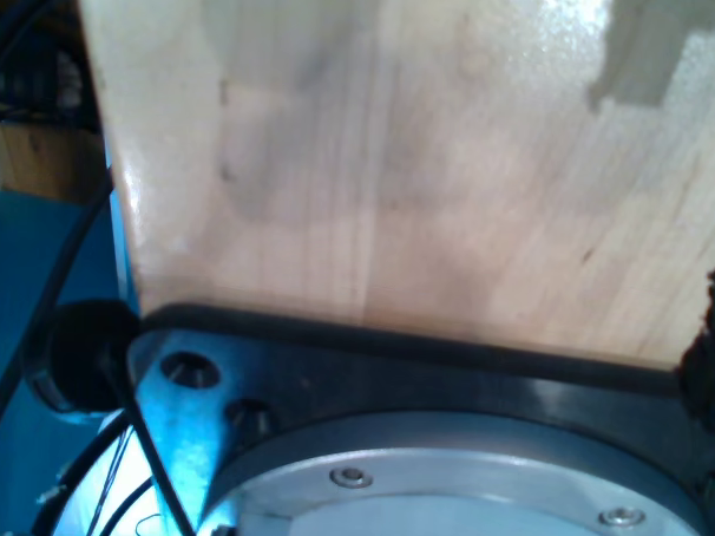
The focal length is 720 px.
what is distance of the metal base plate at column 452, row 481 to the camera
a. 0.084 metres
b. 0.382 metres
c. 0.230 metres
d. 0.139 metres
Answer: d
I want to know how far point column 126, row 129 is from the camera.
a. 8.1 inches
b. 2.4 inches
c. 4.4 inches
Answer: c
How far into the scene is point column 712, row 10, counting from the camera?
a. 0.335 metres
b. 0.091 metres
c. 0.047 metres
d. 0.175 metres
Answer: b
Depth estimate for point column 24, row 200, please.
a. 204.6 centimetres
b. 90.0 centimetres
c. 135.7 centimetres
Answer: c
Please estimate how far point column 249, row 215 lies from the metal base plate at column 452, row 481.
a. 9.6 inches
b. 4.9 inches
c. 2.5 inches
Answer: c
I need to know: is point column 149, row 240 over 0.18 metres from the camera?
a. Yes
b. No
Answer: b
